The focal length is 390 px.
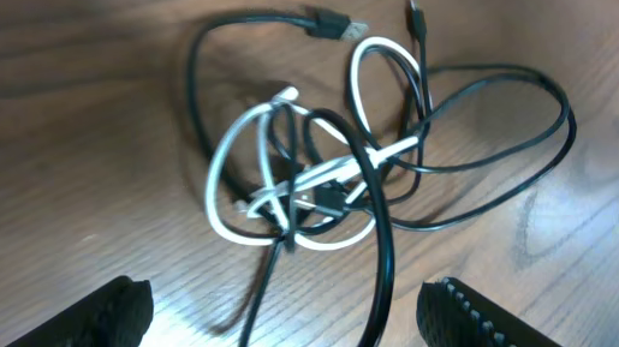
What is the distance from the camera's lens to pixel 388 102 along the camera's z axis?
0.800 ft

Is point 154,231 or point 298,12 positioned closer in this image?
point 154,231

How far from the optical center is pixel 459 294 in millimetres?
87

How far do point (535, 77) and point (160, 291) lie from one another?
307 millimetres

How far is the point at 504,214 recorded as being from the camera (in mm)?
284

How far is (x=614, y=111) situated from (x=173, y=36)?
38.0cm

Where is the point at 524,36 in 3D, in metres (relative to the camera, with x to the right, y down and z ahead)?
(0.167, -0.107, 0.308)

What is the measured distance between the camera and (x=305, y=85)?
21.8cm

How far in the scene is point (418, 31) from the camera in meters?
0.254

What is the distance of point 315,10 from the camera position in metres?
0.224

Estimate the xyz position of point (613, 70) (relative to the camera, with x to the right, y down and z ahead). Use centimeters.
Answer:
(27.4, -9.3, 36.2)

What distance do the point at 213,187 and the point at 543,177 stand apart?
0.839 feet

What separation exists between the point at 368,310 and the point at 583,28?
312 mm

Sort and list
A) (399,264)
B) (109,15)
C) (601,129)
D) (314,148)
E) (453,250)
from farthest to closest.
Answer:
(601,129) → (453,250) → (399,264) → (314,148) → (109,15)

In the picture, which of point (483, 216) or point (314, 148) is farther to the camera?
point (483, 216)

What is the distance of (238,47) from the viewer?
0.659 ft

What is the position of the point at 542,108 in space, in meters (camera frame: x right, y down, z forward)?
(0.182, -0.051, 0.312)

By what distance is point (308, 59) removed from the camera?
0.720 feet

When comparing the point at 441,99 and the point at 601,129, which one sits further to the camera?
the point at 601,129

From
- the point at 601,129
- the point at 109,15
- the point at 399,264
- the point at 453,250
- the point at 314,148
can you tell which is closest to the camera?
the point at 109,15

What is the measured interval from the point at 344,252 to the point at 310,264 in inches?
0.86

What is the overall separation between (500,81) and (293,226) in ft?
0.663

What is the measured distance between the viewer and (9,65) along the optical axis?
0.505ft
